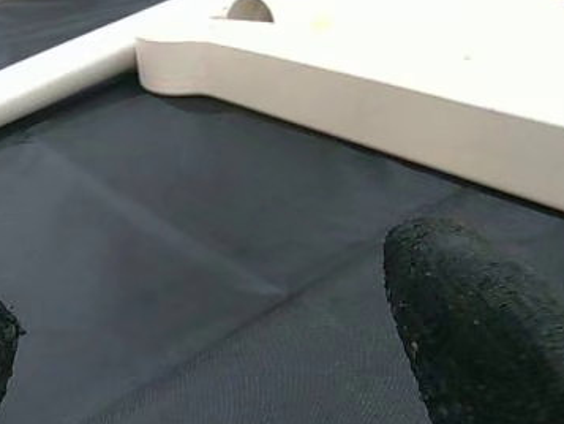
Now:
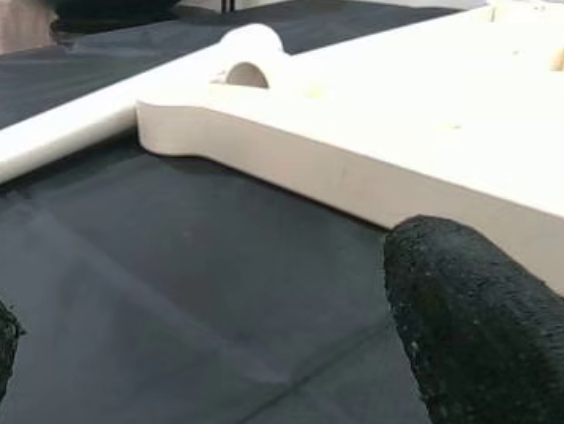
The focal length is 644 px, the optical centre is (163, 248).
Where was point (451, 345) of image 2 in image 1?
on the gripper
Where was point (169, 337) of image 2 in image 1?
[165, 255]
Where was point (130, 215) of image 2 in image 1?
[126, 144]
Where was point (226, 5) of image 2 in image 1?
out of view
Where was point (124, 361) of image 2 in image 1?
[120, 277]
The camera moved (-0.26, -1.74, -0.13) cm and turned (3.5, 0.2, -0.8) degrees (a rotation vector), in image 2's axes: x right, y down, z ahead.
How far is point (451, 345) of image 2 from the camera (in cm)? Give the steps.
Match in image 1: it moves with the camera, so can't triangulate
Depth ≈ 8.4 cm
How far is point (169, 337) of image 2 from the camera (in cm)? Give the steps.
Match in image 1: (165, 255)
Lens distortion: small
With the camera's turn undone = (165, 255) rotated by (-3.5, -0.2, 0.8) degrees = (162, 294)
Disparity in y = 294 - 337 = -43 px
Pixels from centre = 294 - 248 = 46 px
Depth = (focal length × move down - pixels from centre × move ahead) / disparity = (644 × (-1.74) - 46 × (-0.13)) / (-43) = (-1120.56 - (-5.98)) / (-43) = -1114.58 / (-43) = 25.9 cm
